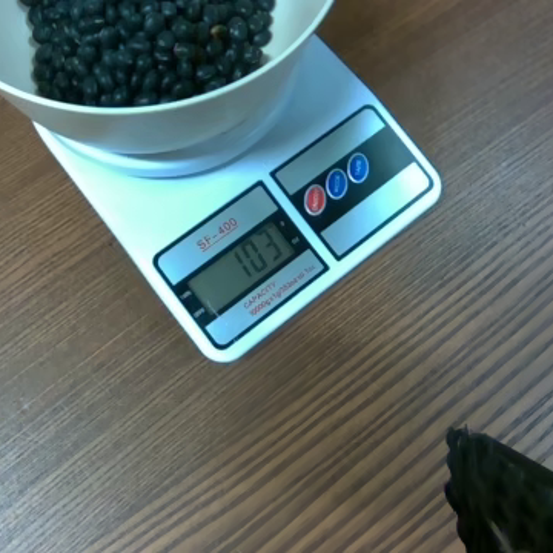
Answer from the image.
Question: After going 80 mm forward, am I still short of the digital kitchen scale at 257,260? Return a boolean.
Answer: True

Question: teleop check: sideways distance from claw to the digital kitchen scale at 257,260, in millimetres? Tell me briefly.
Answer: I'd say 15 mm to the right.

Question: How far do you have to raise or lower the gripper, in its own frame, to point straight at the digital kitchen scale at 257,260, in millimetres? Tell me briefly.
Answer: Move the gripper 27 mm down.

